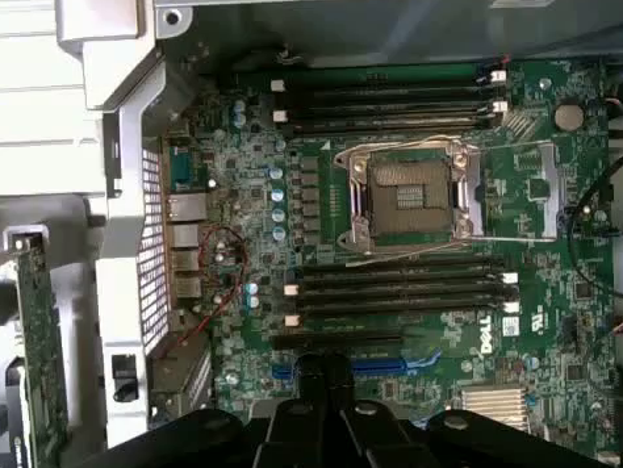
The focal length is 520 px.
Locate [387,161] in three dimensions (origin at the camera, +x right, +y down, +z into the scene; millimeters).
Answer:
(52, -50, 358)

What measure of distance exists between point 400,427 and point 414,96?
291mm

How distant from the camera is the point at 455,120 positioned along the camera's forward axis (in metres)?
0.358

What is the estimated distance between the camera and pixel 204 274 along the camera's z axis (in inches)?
13.90

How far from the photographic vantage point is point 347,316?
1.186ft

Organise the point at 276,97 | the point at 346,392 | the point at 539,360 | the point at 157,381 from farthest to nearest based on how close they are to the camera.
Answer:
the point at 539,360 > the point at 276,97 > the point at 157,381 > the point at 346,392

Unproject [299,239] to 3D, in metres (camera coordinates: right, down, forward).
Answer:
(-0.009, 0.004, 0.358)

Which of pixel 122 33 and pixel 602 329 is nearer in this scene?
pixel 122 33

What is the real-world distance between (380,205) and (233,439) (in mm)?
275

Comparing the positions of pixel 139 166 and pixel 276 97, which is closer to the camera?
pixel 139 166

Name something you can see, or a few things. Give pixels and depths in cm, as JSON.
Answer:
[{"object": "motherboard", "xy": [544, 278], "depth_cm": 37.1}]

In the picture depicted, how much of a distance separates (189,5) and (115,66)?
39 millimetres

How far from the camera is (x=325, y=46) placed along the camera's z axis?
300 mm

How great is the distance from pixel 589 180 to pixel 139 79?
309 mm

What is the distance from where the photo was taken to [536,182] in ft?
1.201

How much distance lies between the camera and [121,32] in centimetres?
19.9

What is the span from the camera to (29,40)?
35.7 centimetres

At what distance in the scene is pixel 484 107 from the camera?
0.356 metres
